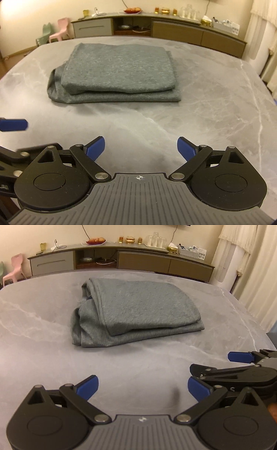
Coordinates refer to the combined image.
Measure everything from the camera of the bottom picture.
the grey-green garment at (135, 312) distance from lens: 25 centimetres.
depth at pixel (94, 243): 124 centimetres.
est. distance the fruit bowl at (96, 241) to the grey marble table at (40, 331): 147 centimetres.
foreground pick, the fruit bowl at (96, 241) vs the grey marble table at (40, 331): The grey marble table.
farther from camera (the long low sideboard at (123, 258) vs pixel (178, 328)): The long low sideboard at (123, 258).
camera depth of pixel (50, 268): 120 centimetres.
